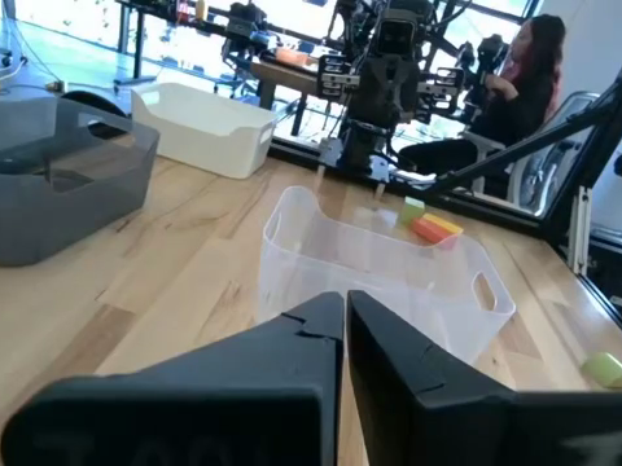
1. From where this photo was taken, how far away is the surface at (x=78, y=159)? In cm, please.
Depth: 48.8 centimeters.
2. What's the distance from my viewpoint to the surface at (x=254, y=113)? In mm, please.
Its depth is about 677 millimeters.
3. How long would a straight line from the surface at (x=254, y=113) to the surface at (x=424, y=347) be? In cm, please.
It comes to 65.0 centimeters.
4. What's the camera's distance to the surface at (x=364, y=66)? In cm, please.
Depth: 53.5 centimeters.
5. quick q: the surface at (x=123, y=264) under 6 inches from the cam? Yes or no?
no
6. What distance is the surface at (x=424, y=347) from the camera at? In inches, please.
About 2.9 inches.
